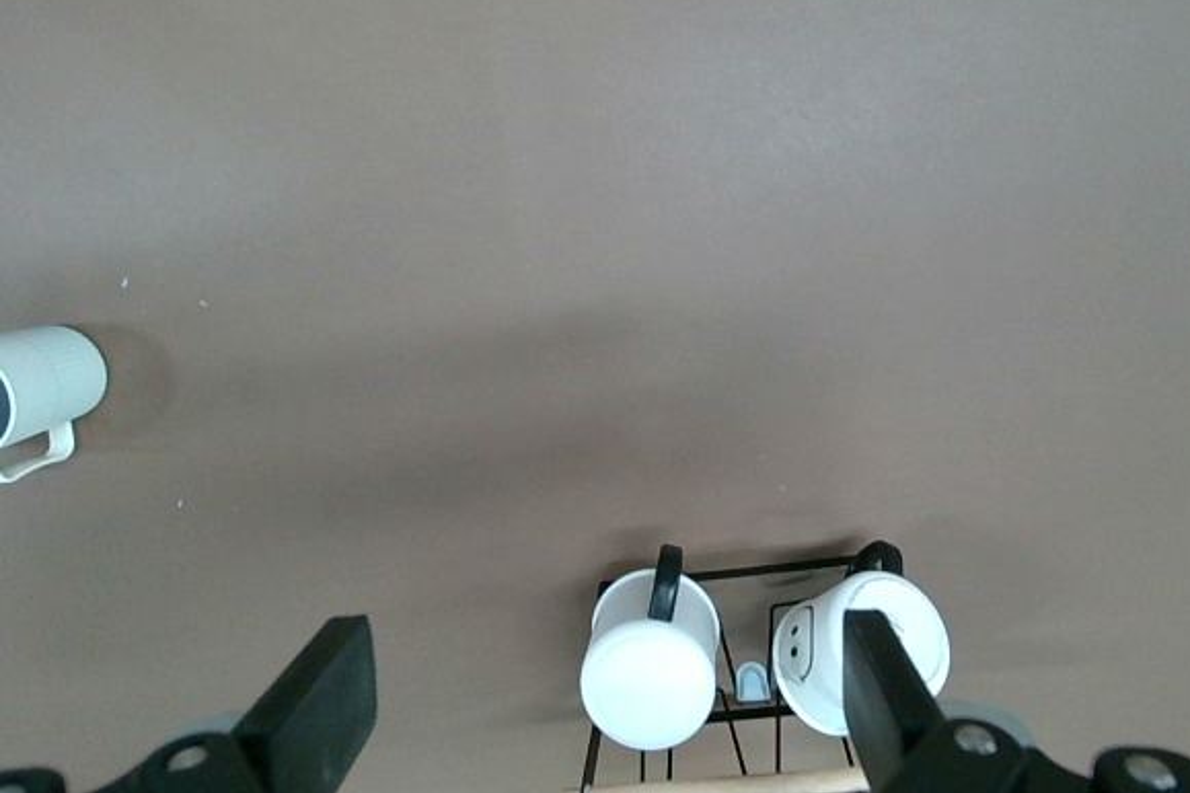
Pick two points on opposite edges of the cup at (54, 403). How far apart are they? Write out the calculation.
Actual size ≈ 11.1 cm
Edge pixels: (54, 325), (54, 463)
Apparent size = 463 − 325 = 138 px
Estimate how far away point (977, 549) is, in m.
0.64
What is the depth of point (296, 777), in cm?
11.8
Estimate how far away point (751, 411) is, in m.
0.63
